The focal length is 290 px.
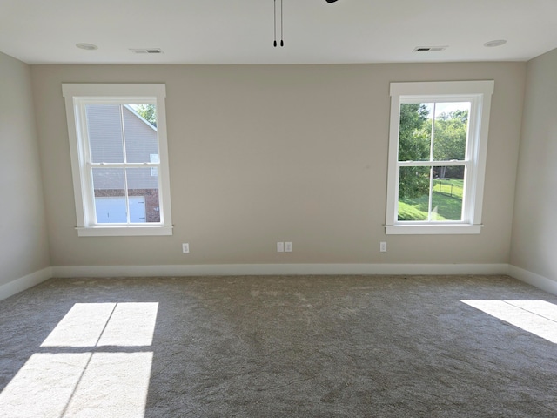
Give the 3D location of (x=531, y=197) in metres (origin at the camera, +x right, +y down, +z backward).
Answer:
(2.94, -0.14, -3.37)

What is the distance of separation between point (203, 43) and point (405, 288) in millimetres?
3353

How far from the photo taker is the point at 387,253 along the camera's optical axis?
372 cm

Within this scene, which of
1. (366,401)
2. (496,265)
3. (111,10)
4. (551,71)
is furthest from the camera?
(496,265)

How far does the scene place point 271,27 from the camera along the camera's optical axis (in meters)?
2.51

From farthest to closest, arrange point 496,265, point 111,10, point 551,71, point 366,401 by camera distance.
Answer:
point 496,265 → point 551,71 → point 111,10 → point 366,401

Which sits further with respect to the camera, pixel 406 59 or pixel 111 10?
pixel 406 59

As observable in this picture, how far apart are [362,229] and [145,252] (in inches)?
110

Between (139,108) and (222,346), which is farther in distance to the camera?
(139,108)

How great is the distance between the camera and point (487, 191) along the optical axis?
3596mm

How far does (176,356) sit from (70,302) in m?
1.66

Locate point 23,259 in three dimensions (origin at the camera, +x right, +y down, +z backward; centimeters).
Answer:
(-294, 59, -334)

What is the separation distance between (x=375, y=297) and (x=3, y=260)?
3983 millimetres

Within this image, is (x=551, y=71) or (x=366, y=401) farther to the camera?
(x=551, y=71)

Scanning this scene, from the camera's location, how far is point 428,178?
12.0 feet

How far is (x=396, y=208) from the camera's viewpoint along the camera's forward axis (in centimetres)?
369

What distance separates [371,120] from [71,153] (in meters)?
3.65

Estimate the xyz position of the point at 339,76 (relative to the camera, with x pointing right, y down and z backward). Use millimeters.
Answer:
(731, -1582, -3457)

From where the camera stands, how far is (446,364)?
2010mm

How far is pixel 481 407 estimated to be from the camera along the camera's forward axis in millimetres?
1646

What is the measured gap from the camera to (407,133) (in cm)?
360

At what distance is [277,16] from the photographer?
7.66 feet

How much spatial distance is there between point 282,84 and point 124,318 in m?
3.01
